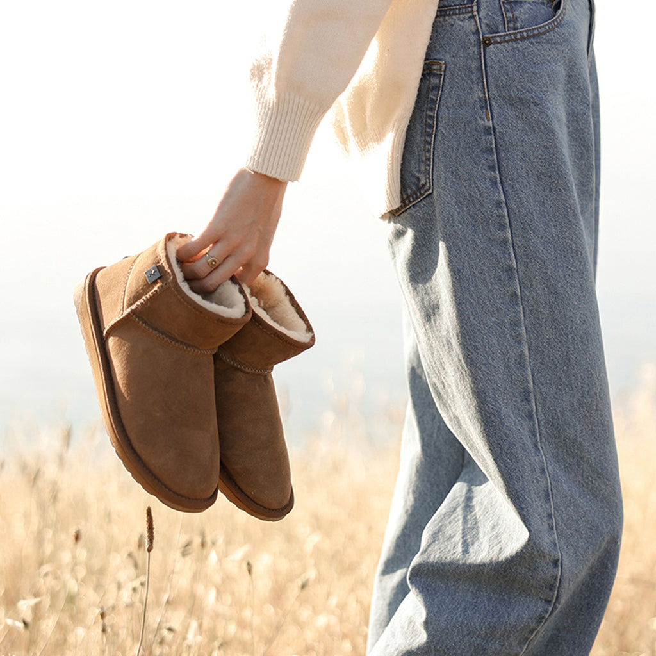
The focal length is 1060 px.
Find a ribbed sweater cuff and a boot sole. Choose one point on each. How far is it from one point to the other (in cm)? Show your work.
Ribbed sweater cuff: at (283, 136), depth ≈ 95.3 cm
Boot sole: at (113, 409), depth ≈ 101.4 cm
Offset in the image plane ≈ 30.0 cm
Depth offset = 101.4 - 95.3 = 6.1 cm
Total distance = √(offset in the image plane² + depth offset²) = √(30.0² + 6.1²) = 30.6 cm
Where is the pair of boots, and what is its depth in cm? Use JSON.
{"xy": [193, 378], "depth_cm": 102.1}
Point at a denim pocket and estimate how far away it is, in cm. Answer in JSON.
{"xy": [420, 139], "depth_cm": 96.7}
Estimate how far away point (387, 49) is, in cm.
96.9
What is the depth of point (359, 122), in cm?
103.1
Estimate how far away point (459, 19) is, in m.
0.95
